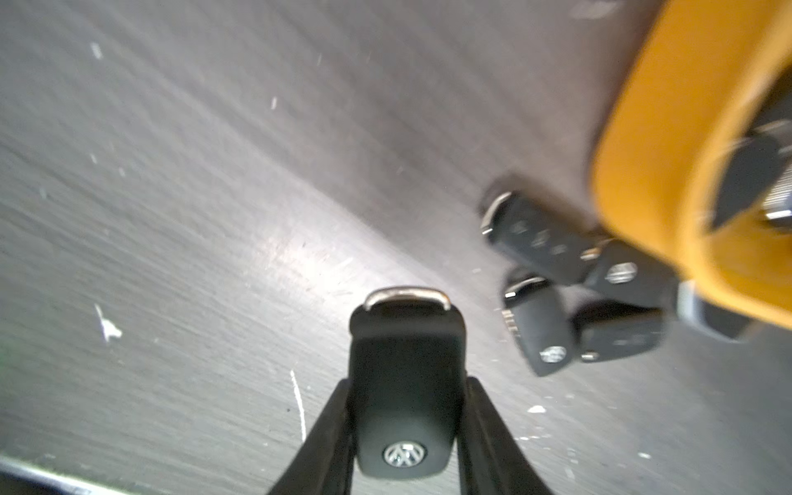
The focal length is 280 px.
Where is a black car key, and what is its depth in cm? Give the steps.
Pixel: (534, 317)
Opposite edges: (520, 280), (557, 370)
Apparent size = sqrt((557 - 520)**2 + (370 - 280)**2) = 97 px
Physical size ~ 6.1 cm
Depth = focal length * physical size / apparent size = 280 * 6.1 / 97 = 17.6 cm
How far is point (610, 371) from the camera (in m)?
0.206
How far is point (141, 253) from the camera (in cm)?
13.6
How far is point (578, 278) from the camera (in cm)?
15.5
